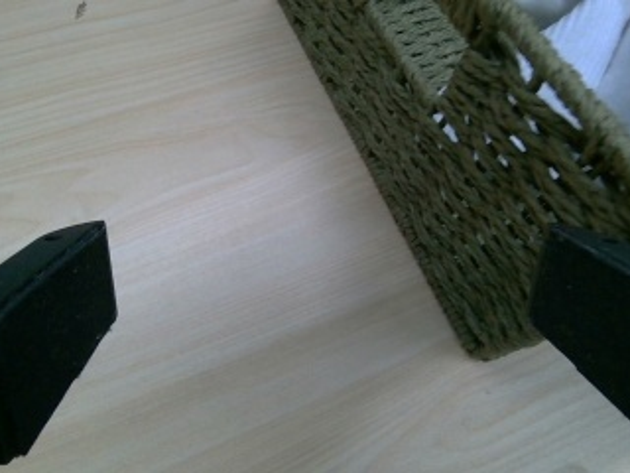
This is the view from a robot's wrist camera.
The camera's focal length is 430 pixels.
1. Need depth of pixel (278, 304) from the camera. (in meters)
0.205 metres
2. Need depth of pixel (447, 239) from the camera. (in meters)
0.184 metres
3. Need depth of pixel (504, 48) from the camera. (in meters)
0.124 metres
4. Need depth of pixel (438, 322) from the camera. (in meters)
0.208 metres
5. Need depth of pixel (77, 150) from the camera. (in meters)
0.227 metres
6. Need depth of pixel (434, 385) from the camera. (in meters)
0.197 metres
